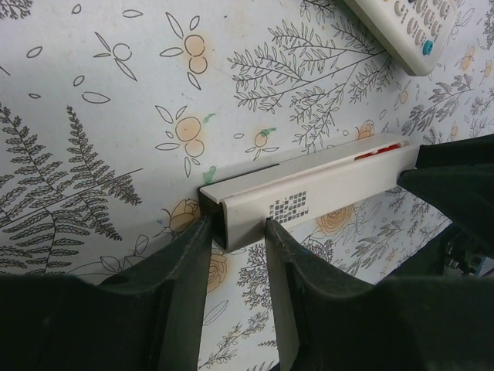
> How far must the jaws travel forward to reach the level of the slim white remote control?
Roughly 9.7 cm
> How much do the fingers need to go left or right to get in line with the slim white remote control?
9.8 cm right
